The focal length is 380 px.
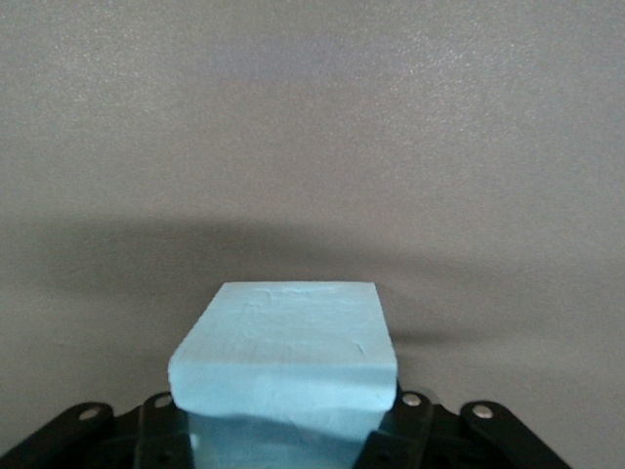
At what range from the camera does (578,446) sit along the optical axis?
6.64 inches

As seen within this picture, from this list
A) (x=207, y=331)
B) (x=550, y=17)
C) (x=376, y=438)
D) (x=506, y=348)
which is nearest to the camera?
(x=376, y=438)

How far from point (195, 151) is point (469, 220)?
0.114 metres

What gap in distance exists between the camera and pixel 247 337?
0.351 feet

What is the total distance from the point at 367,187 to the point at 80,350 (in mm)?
145

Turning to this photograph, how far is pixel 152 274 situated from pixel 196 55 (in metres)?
0.091

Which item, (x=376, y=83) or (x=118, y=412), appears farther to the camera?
(x=118, y=412)

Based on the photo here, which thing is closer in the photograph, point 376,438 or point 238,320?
point 376,438

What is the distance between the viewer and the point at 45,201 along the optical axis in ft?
0.513

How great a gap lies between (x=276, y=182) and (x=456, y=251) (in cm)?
7.9

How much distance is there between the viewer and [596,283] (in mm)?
157

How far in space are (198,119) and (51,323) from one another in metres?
0.111

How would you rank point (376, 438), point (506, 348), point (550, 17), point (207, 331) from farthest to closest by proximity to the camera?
point (506, 348) > point (550, 17) > point (207, 331) > point (376, 438)

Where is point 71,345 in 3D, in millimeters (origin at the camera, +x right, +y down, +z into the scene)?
(-108, 49, 166)

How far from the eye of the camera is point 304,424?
0.319ft

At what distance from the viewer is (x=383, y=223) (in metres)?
0.155

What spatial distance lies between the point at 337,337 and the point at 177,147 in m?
0.100

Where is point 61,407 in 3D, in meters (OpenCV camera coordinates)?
(-0.117, 0.079, 0.172)

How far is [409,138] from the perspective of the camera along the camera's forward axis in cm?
14.9

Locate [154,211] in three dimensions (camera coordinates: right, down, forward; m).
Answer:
(-0.066, -0.010, 0.156)

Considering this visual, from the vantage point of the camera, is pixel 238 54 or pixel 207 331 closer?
pixel 207 331

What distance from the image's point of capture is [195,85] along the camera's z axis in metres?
0.148

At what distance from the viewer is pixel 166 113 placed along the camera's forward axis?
15.0cm
